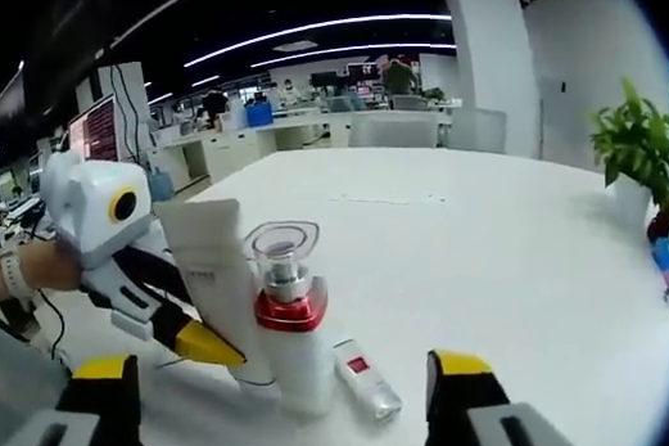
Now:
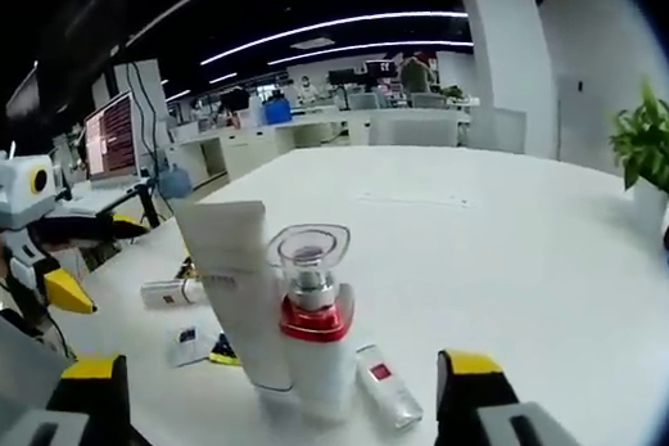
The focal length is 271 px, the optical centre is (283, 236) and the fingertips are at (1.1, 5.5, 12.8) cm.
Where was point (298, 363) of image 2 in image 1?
[276, 355]
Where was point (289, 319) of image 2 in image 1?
[265, 311]
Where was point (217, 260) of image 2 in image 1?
[196, 256]
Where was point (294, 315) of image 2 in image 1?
[270, 307]
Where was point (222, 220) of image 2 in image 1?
[200, 218]
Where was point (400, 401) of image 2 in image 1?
[379, 393]
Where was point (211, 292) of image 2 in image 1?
[191, 287]
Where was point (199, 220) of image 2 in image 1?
[179, 218]
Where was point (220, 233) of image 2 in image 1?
[198, 230]
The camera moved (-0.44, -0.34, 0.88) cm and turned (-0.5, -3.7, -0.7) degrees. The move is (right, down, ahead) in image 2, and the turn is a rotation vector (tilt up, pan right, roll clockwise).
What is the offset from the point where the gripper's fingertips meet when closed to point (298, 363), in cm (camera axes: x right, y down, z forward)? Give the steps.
Match in image 1: (276, 355)
Lens distortion: too large to triangulate
Depth by eye ≈ 14.5 cm
Right of the camera ≈ 0.9 cm
Down from the camera ≈ 7.4 cm
Offset = (right, down, depth) - fingertips = (0.9, 7.4, 14.5) - (1.1, 5.5, 12.8) = (-0.2, 1.9, 1.7) cm
If I closed now, would that point be between the fingertips? no
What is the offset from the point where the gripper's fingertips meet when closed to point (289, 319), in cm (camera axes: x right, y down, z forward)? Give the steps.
Match in image 1: (265, 311)
Lens distortion: small
Without the rotation = (265, 311) rotated by (0.5, 3.7, 0.7) degrees = (282, 308)
Shift in y = 308 - 319 = -11 px
Pixels from centre = 308 - 236 = 72 px
Depth = (focal length * move down - pixels from centre * move ahead) / shift = (271 * (-0.34) - 72 * 0.88) / (-11) = (-92.14 - 63.36) / (-11) = -155.5 / (-11) = 14.1 cm
Right of the camera ≈ 0.3 cm
Down from the camera ≈ 4.5 cm
Offset = (right, down, depth) - fingertips = (0.3, 4.5, 14.1) - (1.1, 5.5, 12.8) = (-0.8, -1.0, 1.3) cm
If I closed now, would that point be between the fingertips? maybe
